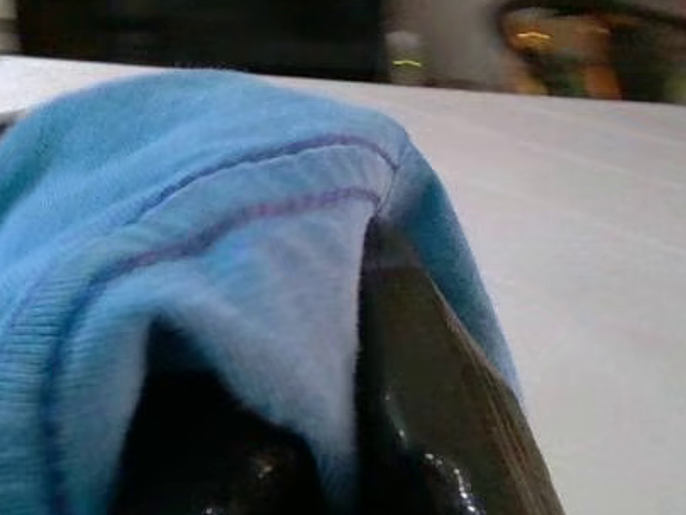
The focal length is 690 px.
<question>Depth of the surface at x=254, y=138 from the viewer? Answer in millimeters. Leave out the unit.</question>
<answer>77</answer>
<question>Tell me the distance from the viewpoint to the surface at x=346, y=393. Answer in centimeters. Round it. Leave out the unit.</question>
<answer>6</answer>
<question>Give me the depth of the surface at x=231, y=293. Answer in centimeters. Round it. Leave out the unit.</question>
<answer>6</answer>
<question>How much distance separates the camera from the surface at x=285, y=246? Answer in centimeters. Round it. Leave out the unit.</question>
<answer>7</answer>
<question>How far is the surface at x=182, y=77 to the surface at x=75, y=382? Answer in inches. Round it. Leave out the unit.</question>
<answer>2</answer>
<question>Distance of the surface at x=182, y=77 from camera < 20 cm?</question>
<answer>yes</answer>
